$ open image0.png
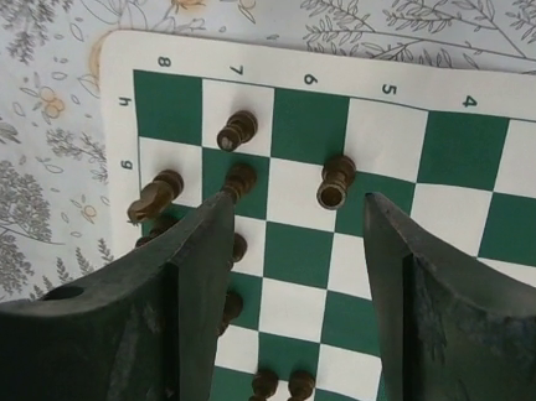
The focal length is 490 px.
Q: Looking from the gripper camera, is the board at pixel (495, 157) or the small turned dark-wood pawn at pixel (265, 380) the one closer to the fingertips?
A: the board
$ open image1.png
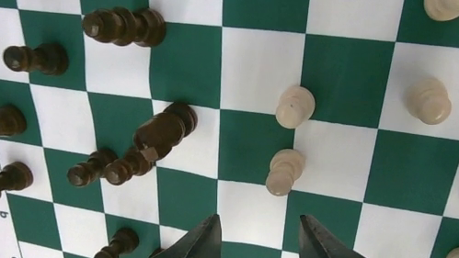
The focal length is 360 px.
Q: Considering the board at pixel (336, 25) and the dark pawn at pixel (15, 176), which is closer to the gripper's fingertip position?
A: the board
